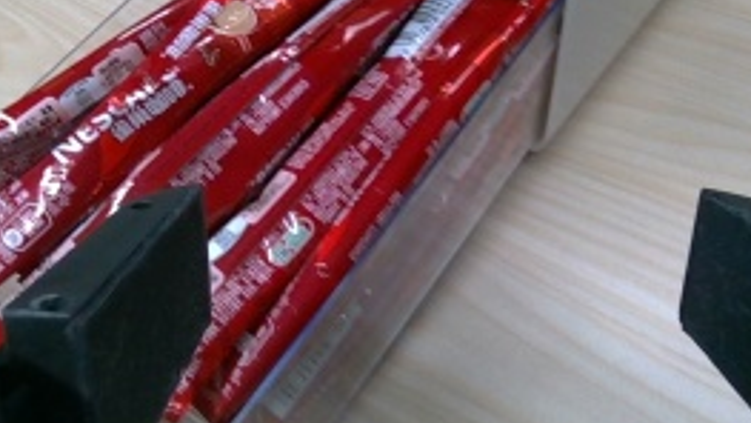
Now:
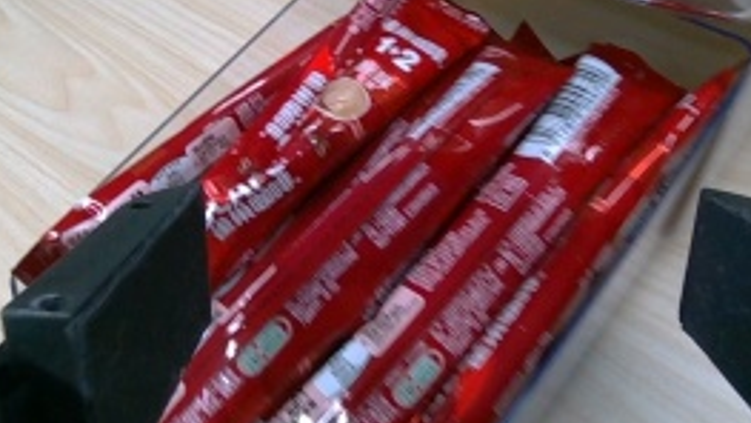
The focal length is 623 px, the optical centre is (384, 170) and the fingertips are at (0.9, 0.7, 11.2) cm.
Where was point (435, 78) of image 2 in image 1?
[318, 1]
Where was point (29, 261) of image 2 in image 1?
out of view
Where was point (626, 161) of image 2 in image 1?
[473, 53]
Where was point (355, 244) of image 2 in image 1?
[234, 130]
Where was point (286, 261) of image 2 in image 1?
[171, 145]
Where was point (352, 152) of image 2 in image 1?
[242, 64]
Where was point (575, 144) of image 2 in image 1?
[430, 42]
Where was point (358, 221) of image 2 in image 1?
[237, 111]
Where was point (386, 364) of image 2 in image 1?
[263, 231]
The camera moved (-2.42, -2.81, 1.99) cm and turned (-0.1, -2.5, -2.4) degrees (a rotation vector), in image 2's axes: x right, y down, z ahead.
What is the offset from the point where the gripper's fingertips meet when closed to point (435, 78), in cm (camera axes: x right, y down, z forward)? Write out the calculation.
Same point in image 1: (318, 1)
Lens distortion: small
Without the rotation = (318, 1) rotated by (0.1, 2.5, 2.4) degrees = (352, -2)
Shift in x = 352 - 435 = -83 px
Pixels from centre = 352 - 384 = -32 px
Depth = (focal length * move right - pixels from centre * move ahead) / shift = (623 * (-2.42) - (-32) * 1.99) / (-83) = (-1507.66 - (-63.68)) / (-83) = -1443.98 / (-83) = 17.4 cm
Right of the camera = (x - centre x) * depth / focal length = (435 - 384) * 17.4 / 623 = 1.4 cm
Down from the camera = (y - centre y) * depth / focal length = (78 - 170) * 17.4 / 623 = -2.6 cm
Offset = (right, down, depth) - fingertips = (1.4, -2.6, 17.4) - (0.9, 0.7, 11.2) = (0.5, -3.3, 6.2) cm
If I closed now, would that point be between the fingertips? no
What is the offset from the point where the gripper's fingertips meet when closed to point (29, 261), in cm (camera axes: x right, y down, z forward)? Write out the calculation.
Same point in image 1: out of view, so can't triangulate
Depth by eye ≈ 14.6 cm
Right of the camera = (x - centre x) * depth / focal length = (29 - 384) * 14.6 / 623 = -8.3 cm
Down from the camera = (y - centre y) * depth / focal length = (261 - 170) * 14.6 / 623 = 2.1 cm
Offset = (right, down, depth) - fingertips = (-8.3, 2.1, 14.6) - (0.9, 0.7, 11.2) = (-9.2, 1.4, 3.4) cm
If I closed now, would that point be between the fingertips? no
